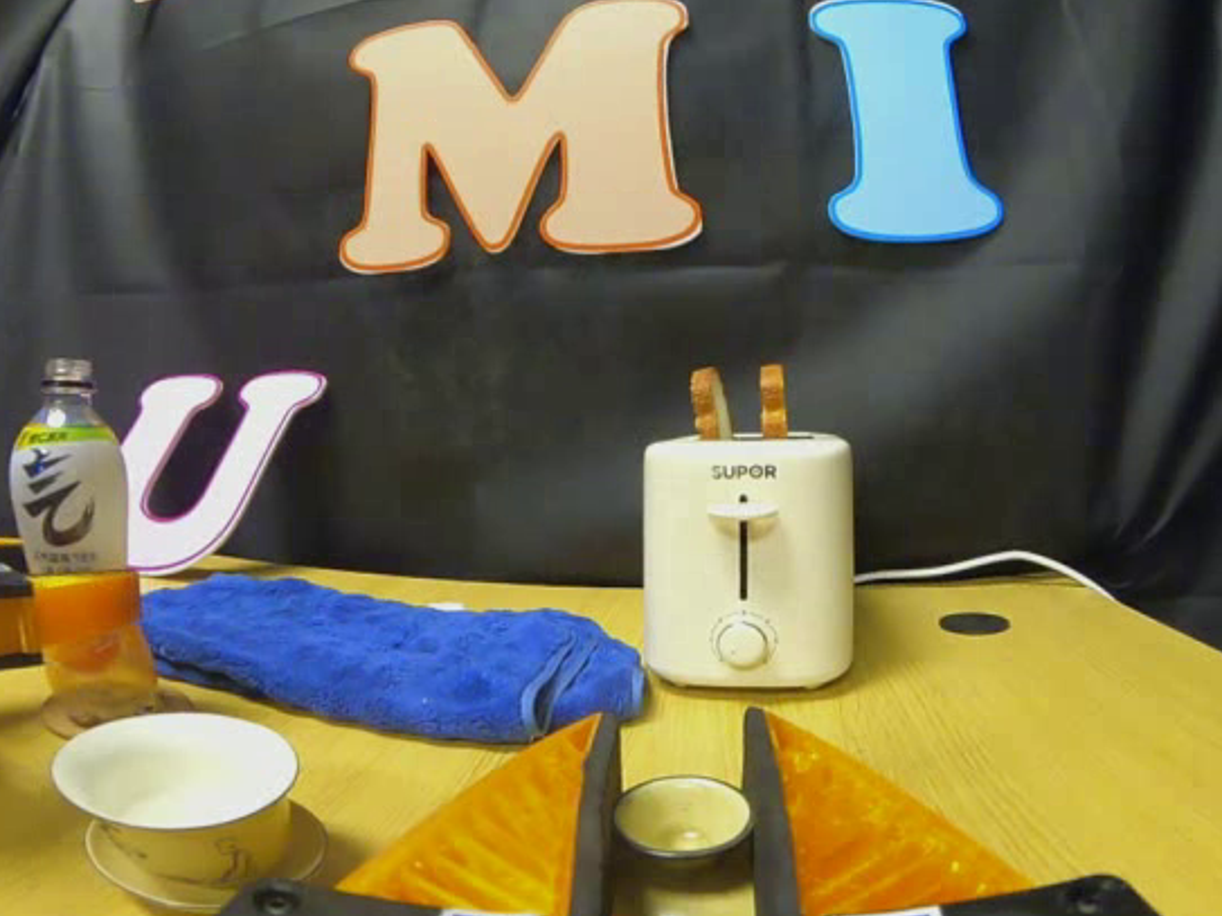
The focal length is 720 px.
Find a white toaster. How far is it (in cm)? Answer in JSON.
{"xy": [743, 496], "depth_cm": 40.6}
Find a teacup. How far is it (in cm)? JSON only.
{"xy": [183, 777], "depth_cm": 18.0}
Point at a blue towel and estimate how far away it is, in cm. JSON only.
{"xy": [453, 676], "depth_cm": 37.2}
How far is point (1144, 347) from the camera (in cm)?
58.2
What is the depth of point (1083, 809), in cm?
23.1
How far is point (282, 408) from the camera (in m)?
0.708
